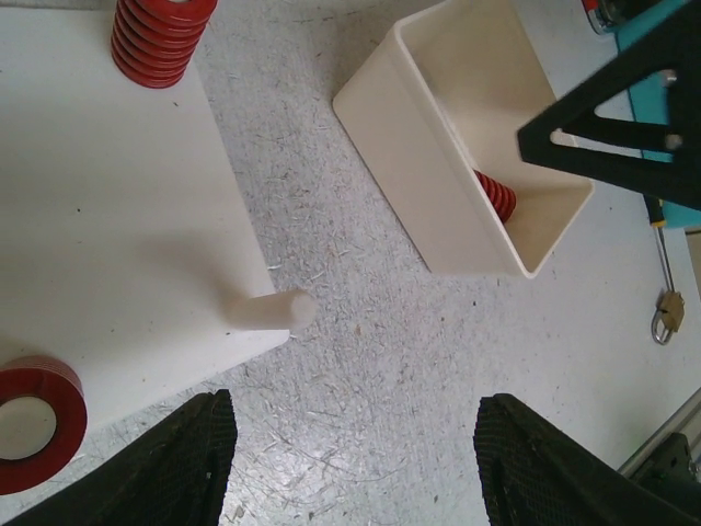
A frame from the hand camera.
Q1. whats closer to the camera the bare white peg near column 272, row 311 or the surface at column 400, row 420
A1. the bare white peg near column 272, row 311

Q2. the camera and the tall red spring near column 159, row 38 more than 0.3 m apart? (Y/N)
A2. N

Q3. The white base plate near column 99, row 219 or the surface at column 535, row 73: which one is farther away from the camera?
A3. the surface at column 535, row 73

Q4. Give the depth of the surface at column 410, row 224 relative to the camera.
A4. 0.266 m

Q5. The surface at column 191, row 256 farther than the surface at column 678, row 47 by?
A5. 0.046 m

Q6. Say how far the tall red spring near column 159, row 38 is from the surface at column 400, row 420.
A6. 0.223 m

